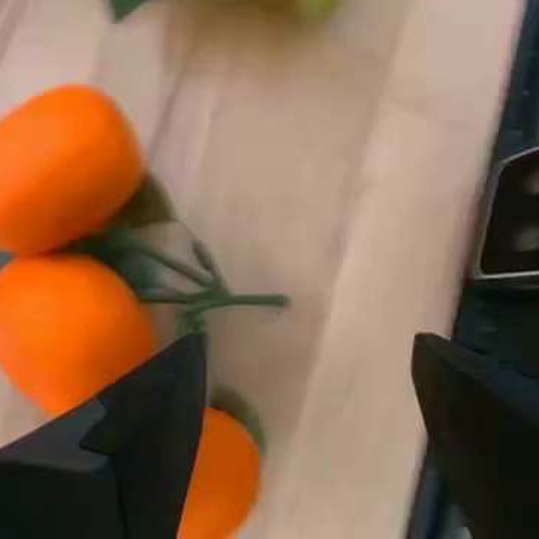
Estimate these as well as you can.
* **gap fingertips the leaf located at (147, 210):** 7 centimeters
* **the orange fruit located at (47, 171) separation from fingertips:** 7 centimeters
